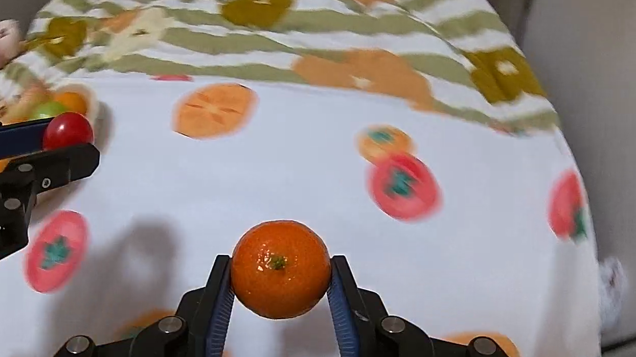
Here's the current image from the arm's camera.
After mirroring the image top-to-bottom, is the tomato at (68, 127) on the left or right side?
Answer: left
Sweeping your eyes across from the left edge, would the tomato at (68, 127) be seen after or before the midpoint?
Answer: before
